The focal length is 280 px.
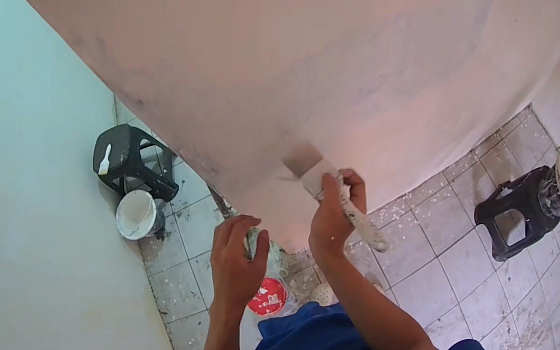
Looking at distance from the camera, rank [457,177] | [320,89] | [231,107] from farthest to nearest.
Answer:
[457,177]
[320,89]
[231,107]

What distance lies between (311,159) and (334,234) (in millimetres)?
113

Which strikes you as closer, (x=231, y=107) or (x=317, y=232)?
(x=231, y=107)

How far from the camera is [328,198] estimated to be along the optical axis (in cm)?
36.5

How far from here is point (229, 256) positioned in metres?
0.34

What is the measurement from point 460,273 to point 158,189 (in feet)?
5.88

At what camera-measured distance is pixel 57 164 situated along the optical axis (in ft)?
3.63

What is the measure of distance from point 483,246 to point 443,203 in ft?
1.22

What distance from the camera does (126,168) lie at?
4.190 ft

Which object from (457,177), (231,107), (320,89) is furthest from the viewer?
(457,177)

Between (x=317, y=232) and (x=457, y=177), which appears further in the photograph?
(x=457, y=177)

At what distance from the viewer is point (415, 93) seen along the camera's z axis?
47.2cm

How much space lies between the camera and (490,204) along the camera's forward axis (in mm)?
1187

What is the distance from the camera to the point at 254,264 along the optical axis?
361 millimetres

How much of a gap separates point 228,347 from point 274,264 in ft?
3.44

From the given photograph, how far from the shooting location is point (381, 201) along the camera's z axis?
138.4 cm

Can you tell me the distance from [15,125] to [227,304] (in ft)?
4.11

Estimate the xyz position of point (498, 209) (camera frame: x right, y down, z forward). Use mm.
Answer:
(1223, 200, 1176)

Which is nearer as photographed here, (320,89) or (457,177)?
(320,89)

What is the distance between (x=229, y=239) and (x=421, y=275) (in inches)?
50.87

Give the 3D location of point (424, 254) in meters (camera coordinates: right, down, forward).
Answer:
(0.778, 0.424, 1.292)

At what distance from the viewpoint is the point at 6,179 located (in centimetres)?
77.4

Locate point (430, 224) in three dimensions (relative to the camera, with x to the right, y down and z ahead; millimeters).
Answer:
(833, 276, 1353)
